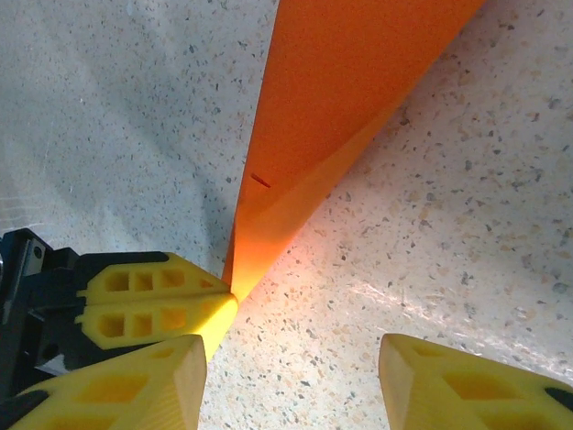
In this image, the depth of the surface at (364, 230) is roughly 143 mm.
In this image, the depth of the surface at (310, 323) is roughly 169 mm.
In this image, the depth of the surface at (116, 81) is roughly 253 mm.
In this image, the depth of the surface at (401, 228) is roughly 133 mm.
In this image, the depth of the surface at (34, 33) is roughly 342 mm.
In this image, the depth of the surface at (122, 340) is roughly 138 mm.
